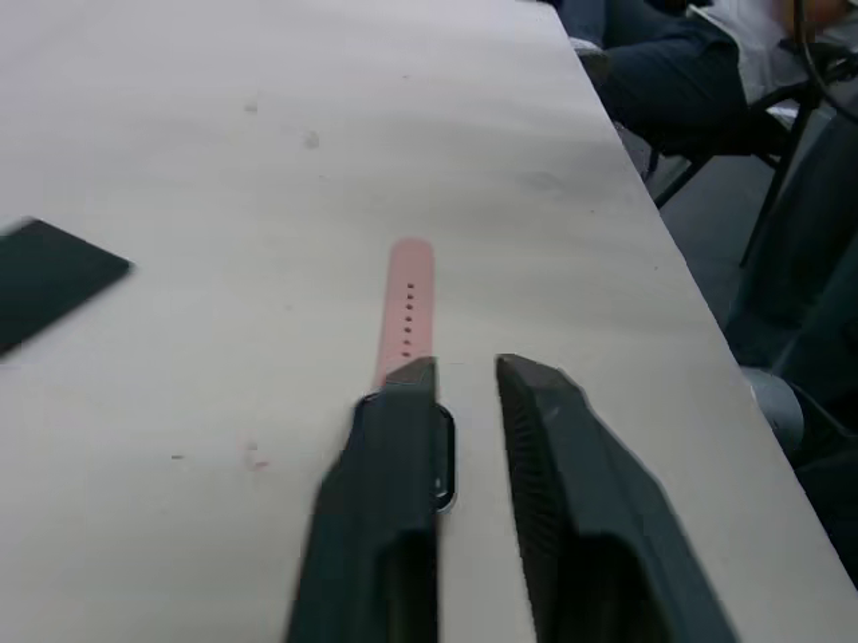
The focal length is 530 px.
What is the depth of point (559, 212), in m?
0.29
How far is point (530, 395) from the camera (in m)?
0.08
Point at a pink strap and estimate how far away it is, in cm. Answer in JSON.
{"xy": [409, 300], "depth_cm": 23.5}
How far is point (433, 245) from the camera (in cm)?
26.1
